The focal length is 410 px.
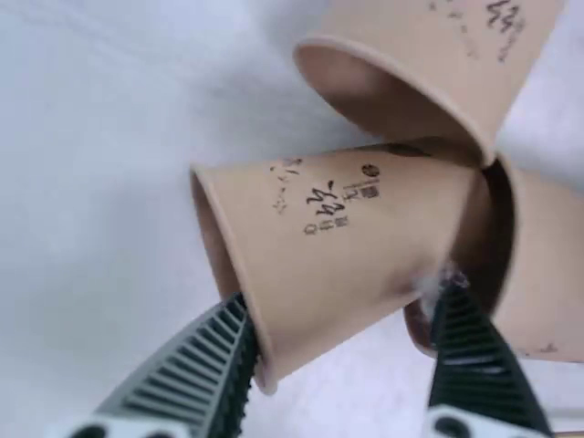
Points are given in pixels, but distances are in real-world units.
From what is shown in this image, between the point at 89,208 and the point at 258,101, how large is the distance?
0.289 ft

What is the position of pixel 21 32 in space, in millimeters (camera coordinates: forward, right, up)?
(167, -105, 73)

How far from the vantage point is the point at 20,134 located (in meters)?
0.177

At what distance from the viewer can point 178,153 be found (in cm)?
18.3

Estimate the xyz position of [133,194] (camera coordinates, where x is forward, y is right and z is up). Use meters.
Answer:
(0.184, -0.066, 0.008)

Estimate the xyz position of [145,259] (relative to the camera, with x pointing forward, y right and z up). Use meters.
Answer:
(0.194, -0.064, -0.021)

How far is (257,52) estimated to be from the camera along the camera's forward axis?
174 mm

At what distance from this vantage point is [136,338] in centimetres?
20.1

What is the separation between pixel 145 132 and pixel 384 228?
11.1 centimetres

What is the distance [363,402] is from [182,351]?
12.6 centimetres

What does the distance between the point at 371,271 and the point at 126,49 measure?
131mm

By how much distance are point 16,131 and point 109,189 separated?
44mm

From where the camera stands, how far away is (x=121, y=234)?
188 mm

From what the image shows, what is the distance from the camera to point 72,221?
0.186 meters

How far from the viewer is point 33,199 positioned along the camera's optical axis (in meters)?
0.183

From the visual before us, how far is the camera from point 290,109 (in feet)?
0.589

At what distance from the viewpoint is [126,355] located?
0.203 meters

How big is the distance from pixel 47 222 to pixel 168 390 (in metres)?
0.129
